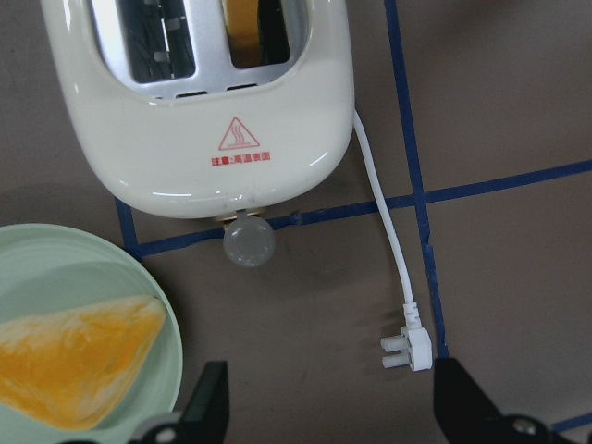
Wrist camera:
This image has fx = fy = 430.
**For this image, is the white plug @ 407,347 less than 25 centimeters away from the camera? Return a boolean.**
False

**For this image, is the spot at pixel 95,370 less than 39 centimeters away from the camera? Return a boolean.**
True

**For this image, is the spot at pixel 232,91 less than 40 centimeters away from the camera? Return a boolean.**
True

